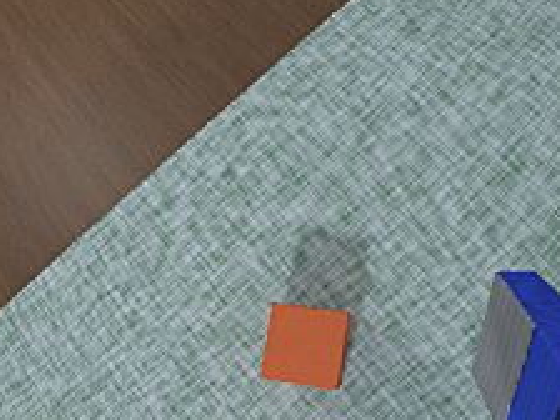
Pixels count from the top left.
> Camera distance of the cube at column 306, row 346 in mm? Return JSON.
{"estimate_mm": 402}
> The surface at column 226, row 81 or the surface at column 196, row 353, farther from camera? Return JSON.
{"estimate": "surface at column 226, row 81"}
> What distance separates the surface at column 86, row 181 from the camera in mm? Return JSON.
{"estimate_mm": 1483}
> Now find how far the surface at column 226, row 81 is from the cube at column 306, row 346. (in mm) Return JSON.
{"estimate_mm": 1150}
> What distance separates the surface at column 478, row 236 from the surface at column 328, row 83 in mm? Return JSON.
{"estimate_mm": 157}
